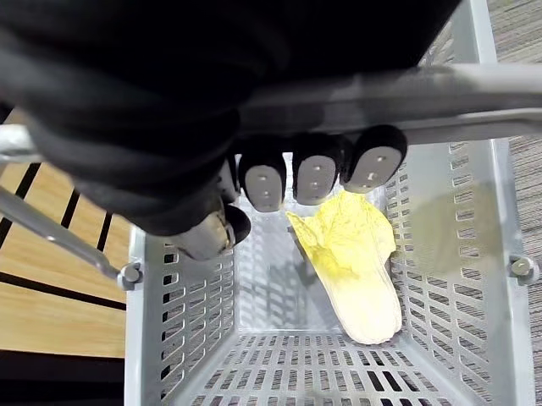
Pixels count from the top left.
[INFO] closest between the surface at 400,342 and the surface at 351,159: the surface at 351,159
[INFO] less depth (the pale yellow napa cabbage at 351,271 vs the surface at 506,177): the surface at 506,177
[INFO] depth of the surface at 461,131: 3 in
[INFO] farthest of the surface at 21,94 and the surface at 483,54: the surface at 483,54
